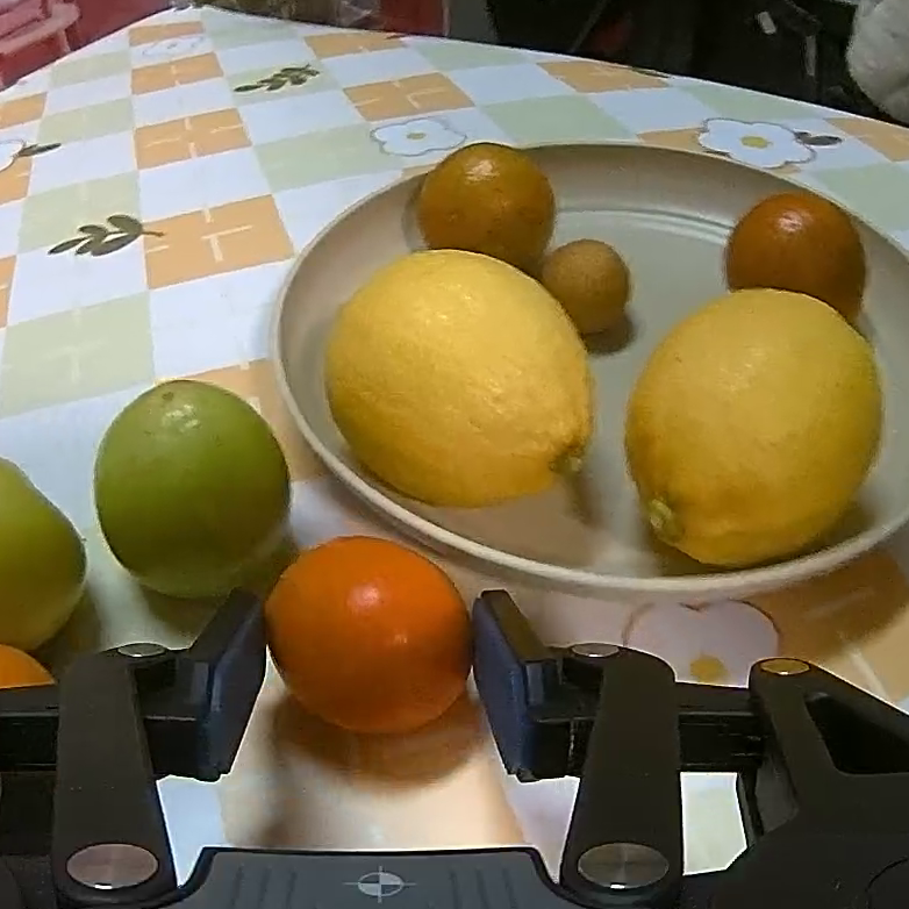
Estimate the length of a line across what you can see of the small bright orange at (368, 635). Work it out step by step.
Physical span ~ 3.3 cm
Edges: (368, 537), (368, 732)
Apparent span = 732 - 537 = 195 px
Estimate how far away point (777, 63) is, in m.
0.946
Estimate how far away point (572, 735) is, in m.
0.097
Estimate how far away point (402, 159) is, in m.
0.365
